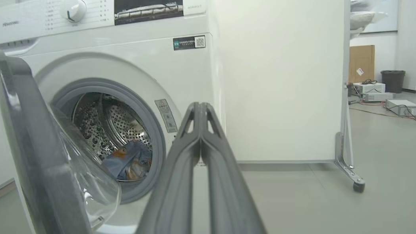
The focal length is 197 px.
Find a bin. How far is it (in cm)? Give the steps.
Position in the image: (392, 81)
Endpoints: (381, 81), (403, 81)
Apparent span = 403 − 381 = 22 px
True span ≈ 25.6 cm
Depth = focal length × true span ÷ apparent span = 197 × 25.6 ÷ 22 = 229.2 cm
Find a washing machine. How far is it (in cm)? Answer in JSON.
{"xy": [106, 51], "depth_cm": 36.6}
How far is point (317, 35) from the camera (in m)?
0.863
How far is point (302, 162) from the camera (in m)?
1.004
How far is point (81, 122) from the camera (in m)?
0.707
